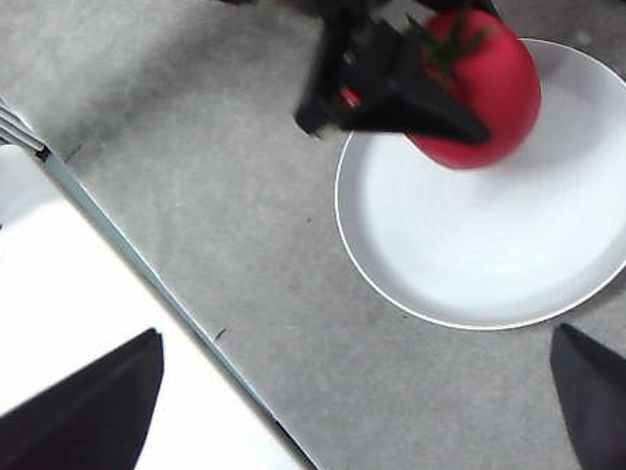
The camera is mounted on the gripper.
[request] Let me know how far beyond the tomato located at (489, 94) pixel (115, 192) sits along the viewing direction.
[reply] 19.8 cm
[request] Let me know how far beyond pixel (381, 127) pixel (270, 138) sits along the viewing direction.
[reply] 16.4 cm
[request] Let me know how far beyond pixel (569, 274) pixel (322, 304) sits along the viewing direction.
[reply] 6.1 cm
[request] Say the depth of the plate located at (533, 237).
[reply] 35.3 cm
